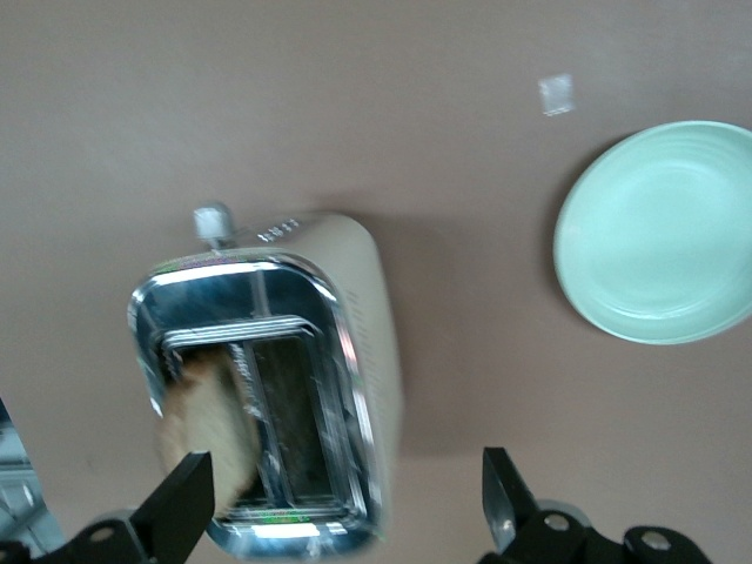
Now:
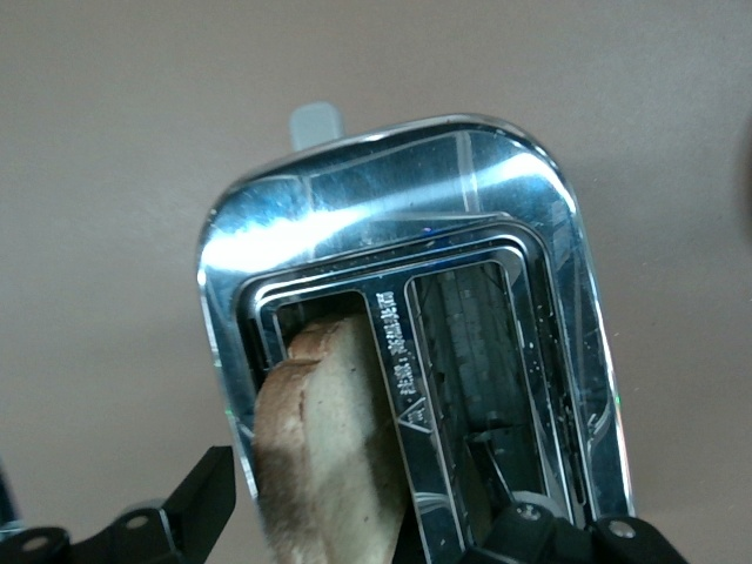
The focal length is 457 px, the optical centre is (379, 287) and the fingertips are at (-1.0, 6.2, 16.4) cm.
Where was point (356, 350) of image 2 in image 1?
[219, 377]
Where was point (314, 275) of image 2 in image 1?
[197, 335]
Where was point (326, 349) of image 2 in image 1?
[202, 376]
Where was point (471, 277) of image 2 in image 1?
[289, 341]
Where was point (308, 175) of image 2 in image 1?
[192, 282]
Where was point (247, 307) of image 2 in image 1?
[160, 345]
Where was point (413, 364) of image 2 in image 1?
[252, 383]
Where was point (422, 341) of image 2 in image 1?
[257, 373]
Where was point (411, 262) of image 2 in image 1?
[251, 333]
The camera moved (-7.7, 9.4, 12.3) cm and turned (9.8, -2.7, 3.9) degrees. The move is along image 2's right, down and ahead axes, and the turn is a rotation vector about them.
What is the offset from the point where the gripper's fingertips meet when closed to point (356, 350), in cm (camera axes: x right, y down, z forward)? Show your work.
In image 1: (219, 377)
Lens distortion: small
Without the rotation = (219, 377) rotated by (-9.8, 2.7, -3.9) degrees = (245, 470)
Disparity in y = 470 - 350 = 120 px
Pixels from centre = 470 - 287 = 183 px
Depth = (focal length × move down - pixels from centre × move ahead) / disparity = (457 × 9.4 - 183 × 12.3) / 120 = (4295.8 - 2250.9) / 120 = 2044.9 / 120 = 17.0 cm
Right of the camera = (x - centre x) × depth / focal length = (356 - 379) × 17.0 / 457 = -0.9 cm
Down from the camera = (y - centre y) × depth / focal length = (350 - 287) × 17.0 / 457 = 2.3 cm
From the fingertips = (right, down, depth) - fingertips = (-0.9, 2.3, 17.0) - (-1.0, 6.2, 16.4) = (0.1, -3.9, 0.6) cm
Is that point where the fingertips would close? no
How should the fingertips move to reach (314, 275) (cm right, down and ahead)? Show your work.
In image 1: (197, 335)
Lens distortion: small
Without the rotation = (197, 335) rotated by (-9.8, 2.7, -3.9) degrees = (222, 427)
Disparity in y = 427 - 275 = 152 px
Pixels from centre = 427 - 287 = 140 px
Depth = (focal length × move down - pixels from centre × move ahead) / disparity = (457 × 9.4 - 140 × 12.3) / 152 = (4295.8 - 1722) / 152 = 2573.8 / 152 = 16.9 cm
Right of the camera = (x - centre x) × depth / focal length = (314 - 379) × 16.9 / 457 = -2.4 cm
Down from the camera = (y - centre y) × depth / focal length = (275 - 287) × 16.9 / 457 = -0.4 cm
From the fingertips = (right, down, depth) - fingertips = (-2.4, -0.4, 16.9) - (-1.0, 6.2, 16.4) = (-1.4, -6.6, 0.5) cm
Is that point where the fingertips would close? no
